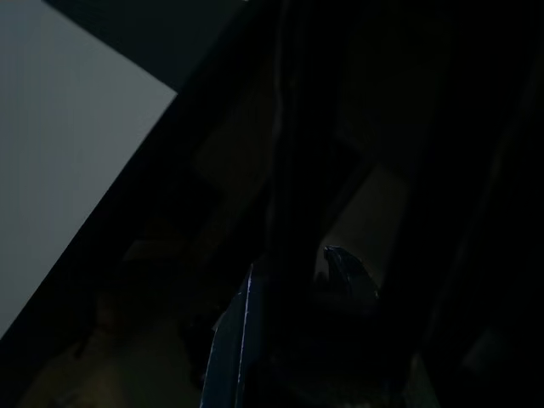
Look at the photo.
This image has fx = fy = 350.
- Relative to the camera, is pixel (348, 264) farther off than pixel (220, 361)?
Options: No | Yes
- Yes
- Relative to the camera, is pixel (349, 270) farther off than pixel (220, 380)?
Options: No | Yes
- Yes
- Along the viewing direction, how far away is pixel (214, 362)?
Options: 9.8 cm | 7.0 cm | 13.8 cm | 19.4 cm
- 7.0 cm
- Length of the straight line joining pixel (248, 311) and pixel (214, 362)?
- 1.2 cm
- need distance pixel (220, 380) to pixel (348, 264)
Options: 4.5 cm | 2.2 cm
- 4.5 cm
